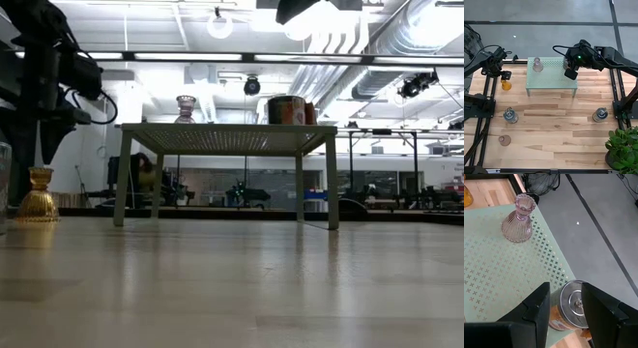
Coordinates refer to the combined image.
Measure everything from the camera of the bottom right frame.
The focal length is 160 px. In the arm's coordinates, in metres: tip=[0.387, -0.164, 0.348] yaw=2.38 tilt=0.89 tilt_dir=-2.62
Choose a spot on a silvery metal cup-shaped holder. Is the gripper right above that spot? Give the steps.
Silvery metal cup-shaped holder: pixel (571, 304)
Going straight down, the gripper lands at: (522, 322)
Offset right in the image ≈ 0.060 m
Offset up in the image ≈ 0.018 m
Image right, in the arm's axes = (cos(yaw), sin(yaw)) = (cos(2.38), sin(2.38)) = (-0.724, 0.690)
Image up, in the arm's axes = (-sin(yaw), cos(yaw)) = (-0.690, -0.724)
Move = offset right * image right + offset up * image up = 0.060 * (-0.724, 0.690) + 0.018 * (-0.690, -0.724) = (-0.056, 0.028) m
Goal = tip + move = (0.387, -0.164) + (-0.056, 0.028) = (0.331, -0.136) m
Length of the move = sqrt((-0.056)^2 + 0.028^2) = 0.063 m
Lined up (within 0.02 m)? 0.063 >= 0.02, so no
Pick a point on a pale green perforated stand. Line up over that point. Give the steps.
Pale green perforated stand: pixel (478, 261)
Going straight down, the gripper lands at: (522, 322)
Offset right in the image ≈ -0.093 m
Offset up in the image ≈ 0.103 m
Image right, in the arm's axes = (cos(yaw), sin(yaw)) = (cos(2.38), sin(2.38)) = (-0.724, 0.690)
Image up, in the arm's axes = (-sin(yaw), cos(yaw)) = (-0.690, -0.724)
Move = offset right * image right + offset up * image up = -0.093 * (-0.724, 0.690) + 0.103 * (-0.690, -0.724) = (-0.004, -0.139) m
Goal = tip + move = (0.387, -0.164) + (-0.004, -0.139) = (0.383, -0.303) m
Length of the move = sqrt((-0.004)^2 + (-0.139)^2) = 0.139 m
Lined up already (within 0.02 m)? 0.139 >= 0.02, so no
